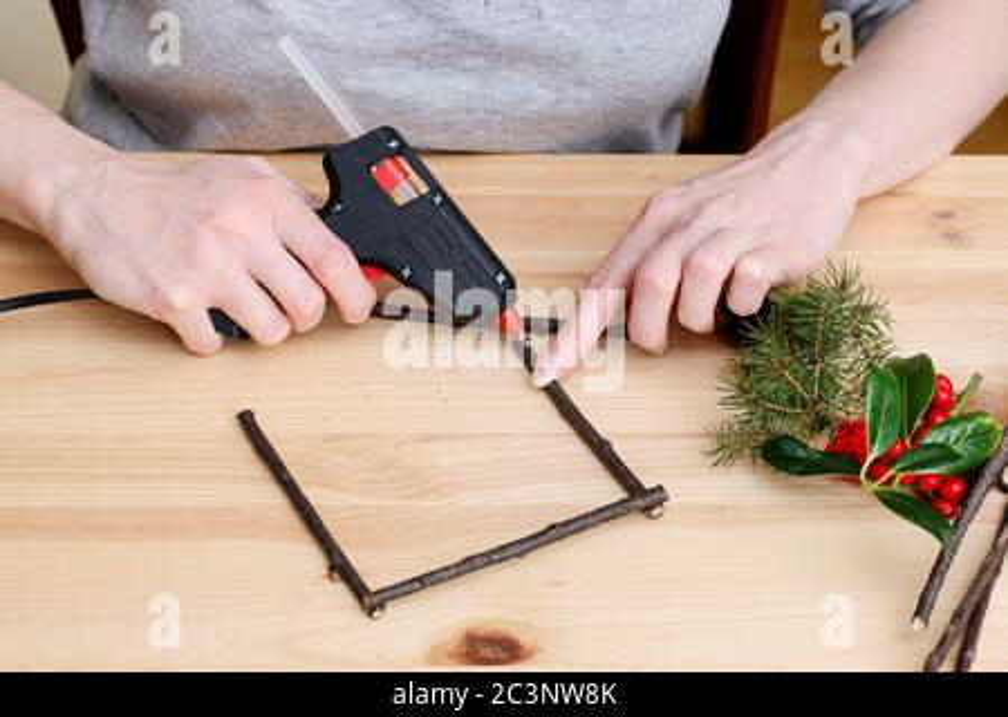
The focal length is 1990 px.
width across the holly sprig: 105 millimeters
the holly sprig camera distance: 890 millimeters
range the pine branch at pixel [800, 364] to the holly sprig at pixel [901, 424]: 69 millimeters
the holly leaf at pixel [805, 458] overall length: 45 millimeters
